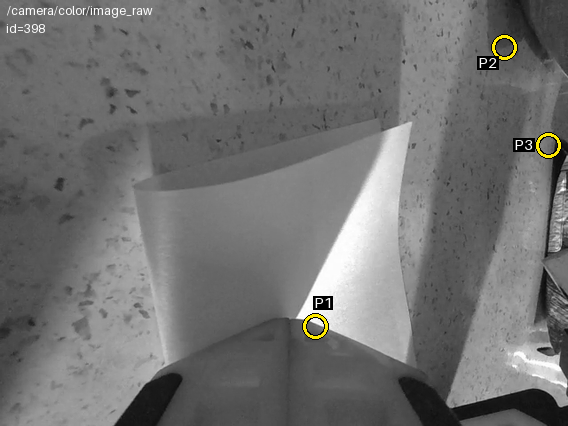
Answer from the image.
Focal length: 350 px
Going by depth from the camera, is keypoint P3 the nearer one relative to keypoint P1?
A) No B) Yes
A
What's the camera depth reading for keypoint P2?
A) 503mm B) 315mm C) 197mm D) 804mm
C
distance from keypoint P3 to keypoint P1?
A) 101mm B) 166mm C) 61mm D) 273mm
D
